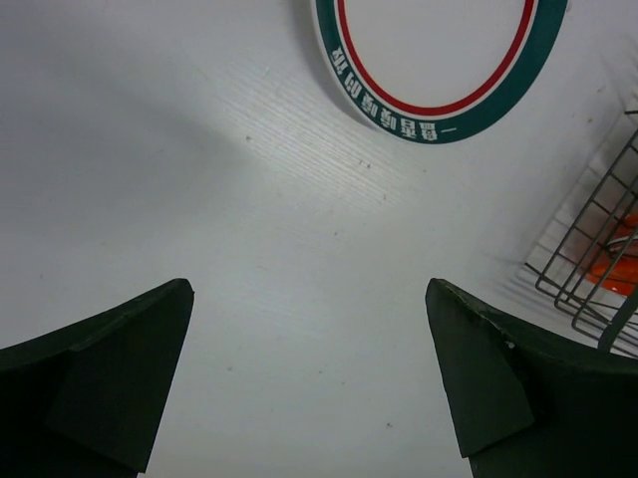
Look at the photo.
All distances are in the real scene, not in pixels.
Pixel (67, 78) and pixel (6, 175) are 6.6 centimeters apart.
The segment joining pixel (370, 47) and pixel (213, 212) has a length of 15.2 centimeters.
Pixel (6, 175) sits 21.8 centimeters from the camera.
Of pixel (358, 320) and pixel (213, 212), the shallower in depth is pixel (213, 212).
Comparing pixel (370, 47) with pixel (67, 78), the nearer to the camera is pixel (67, 78).
